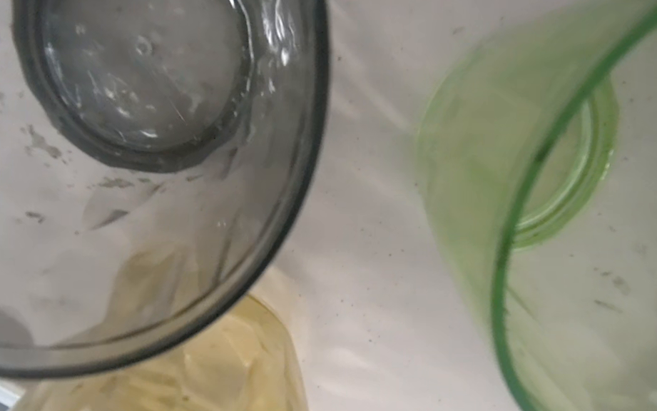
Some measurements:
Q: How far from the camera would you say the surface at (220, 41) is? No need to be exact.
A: About 0.13 m.
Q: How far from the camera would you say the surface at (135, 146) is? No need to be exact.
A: About 0.13 m.
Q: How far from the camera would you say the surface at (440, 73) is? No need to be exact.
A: About 0.14 m.
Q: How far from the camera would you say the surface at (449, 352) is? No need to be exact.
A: About 0.16 m.
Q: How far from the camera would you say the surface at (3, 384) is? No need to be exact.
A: About 0.15 m.
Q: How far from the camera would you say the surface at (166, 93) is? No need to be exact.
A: About 0.13 m.
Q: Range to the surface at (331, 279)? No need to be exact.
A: About 0.15 m.
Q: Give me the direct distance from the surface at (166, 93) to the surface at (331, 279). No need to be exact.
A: About 0.07 m.
